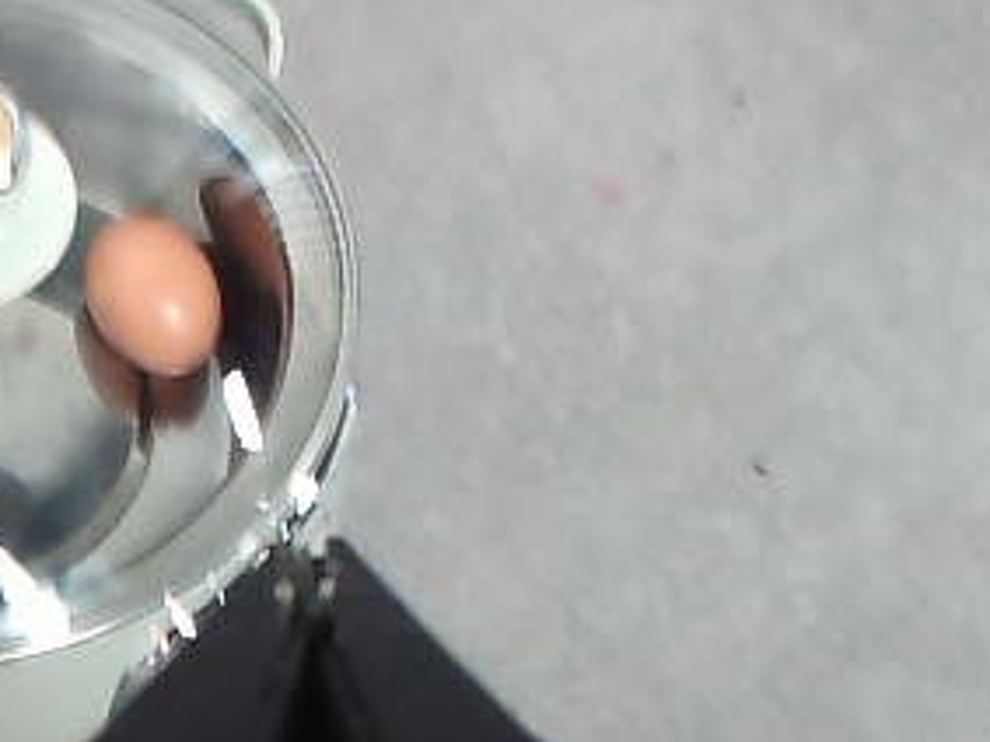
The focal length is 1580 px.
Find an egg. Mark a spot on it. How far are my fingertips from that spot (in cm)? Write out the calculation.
Where the fingertips would meet: pixel (308, 592), depth ~ 13.3 cm
Egg: pixel (155, 295), depth ~ 52.2 cm
Forward = object depth - fingertip depth = 52.2 - 13.3 = 38.9 cm
Right of the fingertips ~ -5.1 cm
Down from the fingertips ~ -1.9 cm
Straight-line distance = sqrt(forward**2 + right**2 + down**2) = sqrt(38.9**2 + (-5.1)**2 + (-1.9)**2) = 39.3 cm
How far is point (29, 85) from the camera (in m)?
0.53
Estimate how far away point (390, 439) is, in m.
0.60
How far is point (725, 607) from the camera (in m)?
0.58
